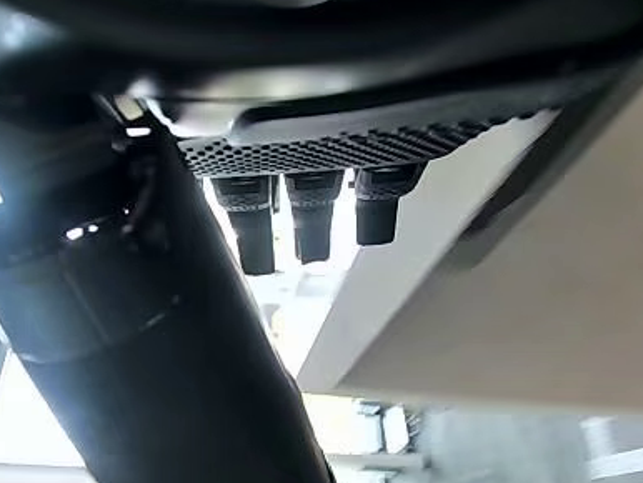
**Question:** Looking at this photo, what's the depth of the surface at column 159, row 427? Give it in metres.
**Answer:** 0.063 metres

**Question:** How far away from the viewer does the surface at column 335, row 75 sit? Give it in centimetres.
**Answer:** 6.1 centimetres

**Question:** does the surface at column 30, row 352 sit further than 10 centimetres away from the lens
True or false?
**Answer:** False

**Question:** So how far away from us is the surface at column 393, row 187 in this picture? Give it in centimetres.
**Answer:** 15.2 centimetres

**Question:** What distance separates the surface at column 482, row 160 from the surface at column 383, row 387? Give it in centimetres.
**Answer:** 41.0 centimetres

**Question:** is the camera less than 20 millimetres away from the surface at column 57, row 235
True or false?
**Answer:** False

